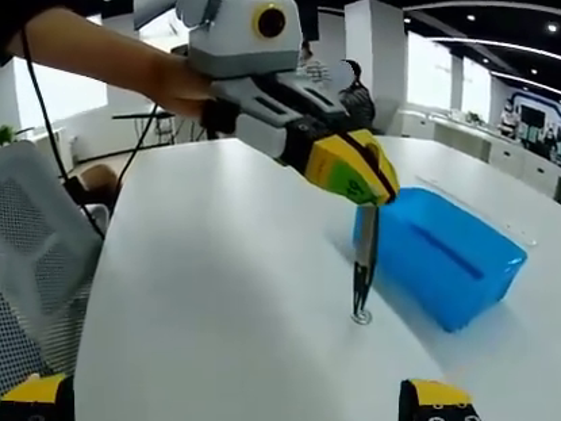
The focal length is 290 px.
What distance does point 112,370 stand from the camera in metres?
0.140

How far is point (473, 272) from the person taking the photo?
0.827 feet

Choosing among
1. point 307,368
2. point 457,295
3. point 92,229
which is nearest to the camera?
point 307,368

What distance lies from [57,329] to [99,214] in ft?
2.075

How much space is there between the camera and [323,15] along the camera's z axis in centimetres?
403.9

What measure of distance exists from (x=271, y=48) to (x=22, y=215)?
25.9 cm

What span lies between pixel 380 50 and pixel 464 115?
2.211m

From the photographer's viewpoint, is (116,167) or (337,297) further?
(116,167)

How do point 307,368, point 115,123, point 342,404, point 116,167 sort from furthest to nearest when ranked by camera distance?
1. point 115,123
2. point 116,167
3. point 307,368
4. point 342,404

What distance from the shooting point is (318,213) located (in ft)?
1.205

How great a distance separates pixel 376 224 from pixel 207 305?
0.138m

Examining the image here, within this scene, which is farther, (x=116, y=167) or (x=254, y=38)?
(x=116, y=167)

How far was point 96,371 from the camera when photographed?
13.6cm

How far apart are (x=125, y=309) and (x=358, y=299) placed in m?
0.182

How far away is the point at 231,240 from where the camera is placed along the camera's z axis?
0.299 metres

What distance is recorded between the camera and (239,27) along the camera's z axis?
6.21 inches

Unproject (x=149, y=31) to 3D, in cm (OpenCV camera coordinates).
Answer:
(-180.2, -279.8, 337.9)

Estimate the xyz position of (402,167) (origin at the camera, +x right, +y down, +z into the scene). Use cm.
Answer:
(28.4, -10.7, 62.1)

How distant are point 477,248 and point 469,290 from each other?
4.72 inches

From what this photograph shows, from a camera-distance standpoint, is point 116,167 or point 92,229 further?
point 116,167

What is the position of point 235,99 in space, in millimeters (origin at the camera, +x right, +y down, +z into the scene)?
(-26, -70, 169)

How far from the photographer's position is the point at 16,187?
18.7 cm

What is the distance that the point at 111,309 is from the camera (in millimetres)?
191
